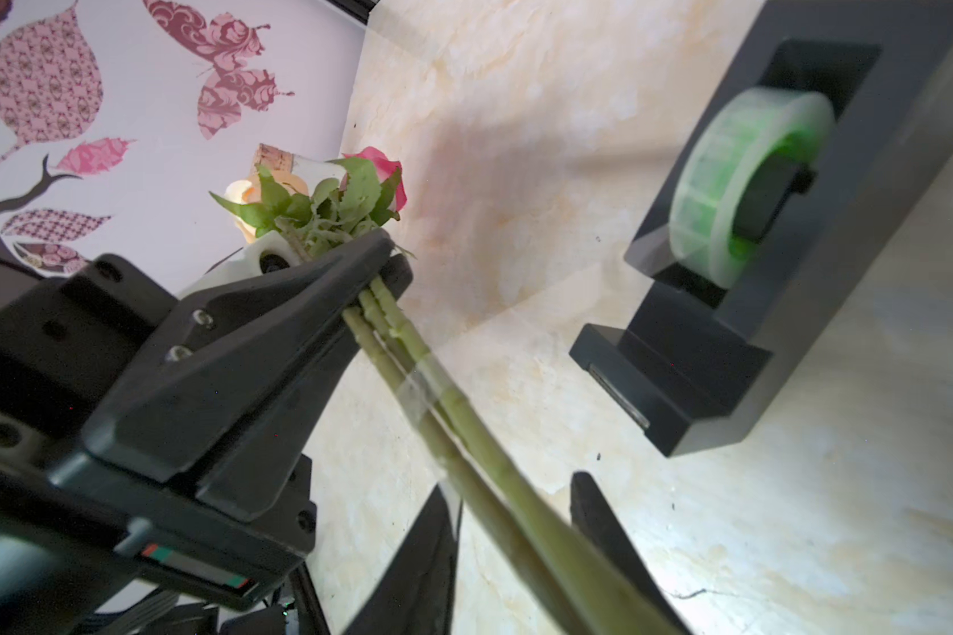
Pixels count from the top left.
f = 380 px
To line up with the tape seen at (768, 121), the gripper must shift right.
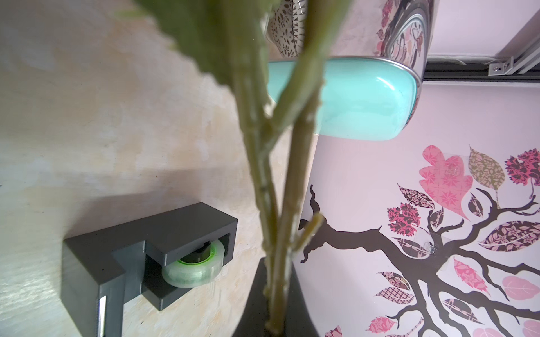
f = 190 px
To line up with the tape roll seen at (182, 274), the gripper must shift left.
